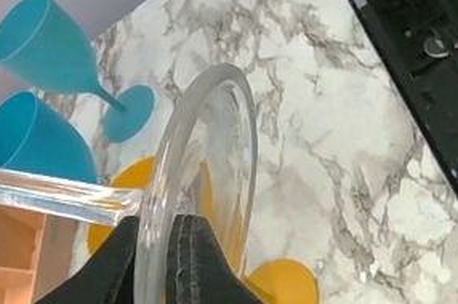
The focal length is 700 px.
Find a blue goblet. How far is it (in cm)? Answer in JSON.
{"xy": [42, 45], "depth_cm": 65.4}
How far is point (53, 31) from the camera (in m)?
0.657
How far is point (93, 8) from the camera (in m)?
0.941
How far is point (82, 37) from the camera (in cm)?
69.9
